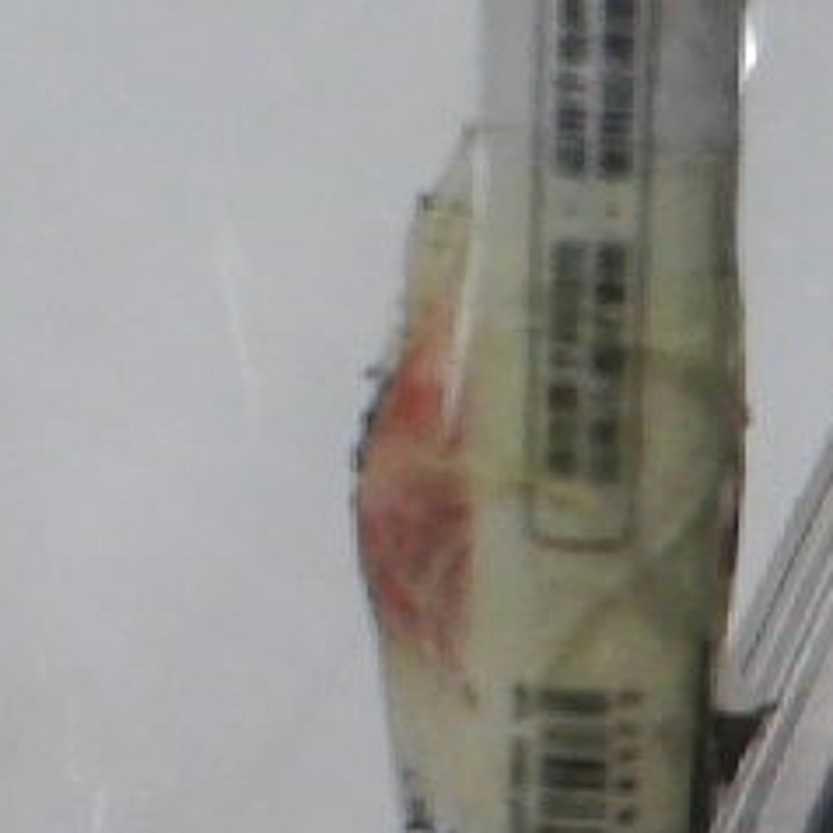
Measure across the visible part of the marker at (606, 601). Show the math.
True size ≈ 1.4 cm
Opposite edges: (471, 598), (727, 605)
Apparent size = √((727 − 471)² + (605 − 598)²) = 256 px
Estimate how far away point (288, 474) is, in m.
0.197
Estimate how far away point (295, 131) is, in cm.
21.2
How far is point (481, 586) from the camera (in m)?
0.089
